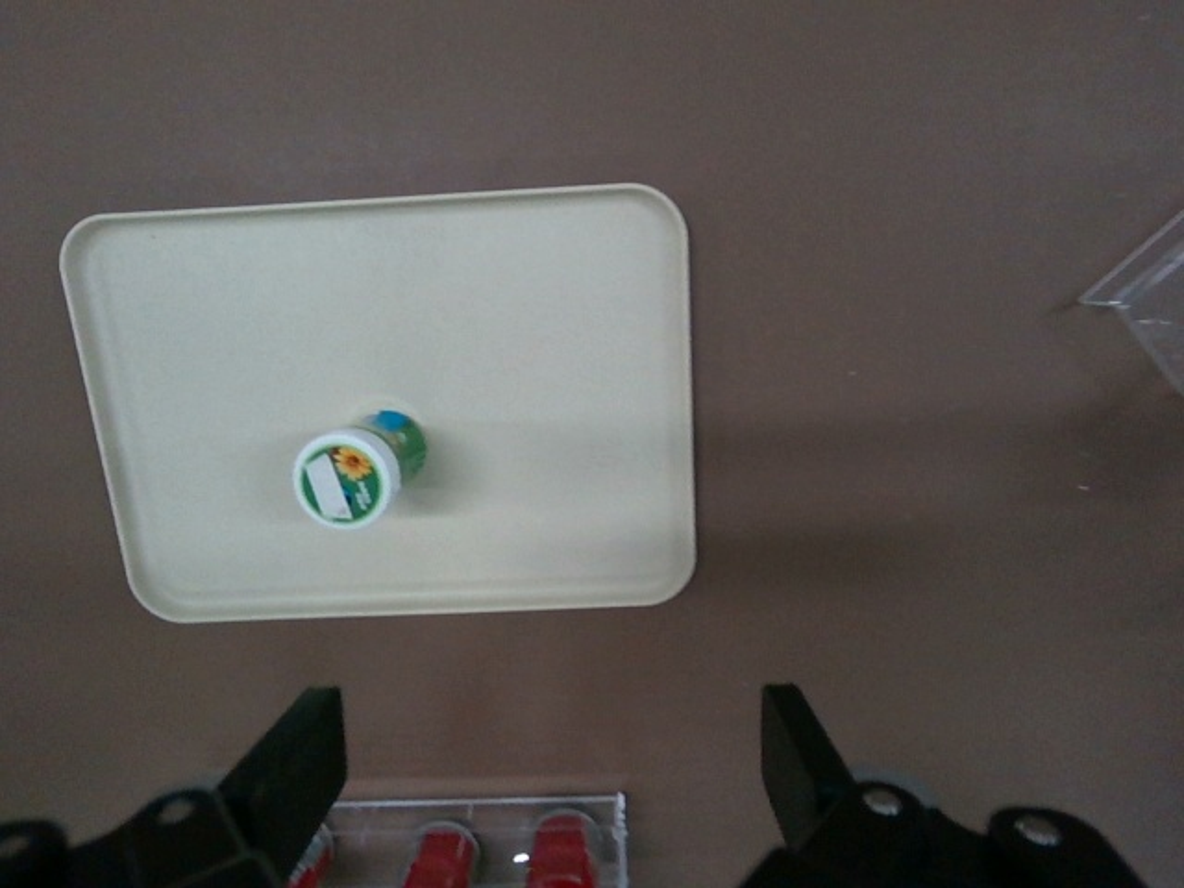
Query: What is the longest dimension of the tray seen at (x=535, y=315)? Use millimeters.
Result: 383 millimeters.
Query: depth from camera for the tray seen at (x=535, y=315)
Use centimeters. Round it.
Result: 44 centimeters.
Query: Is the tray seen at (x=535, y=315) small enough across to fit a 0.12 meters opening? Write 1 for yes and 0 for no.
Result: 0
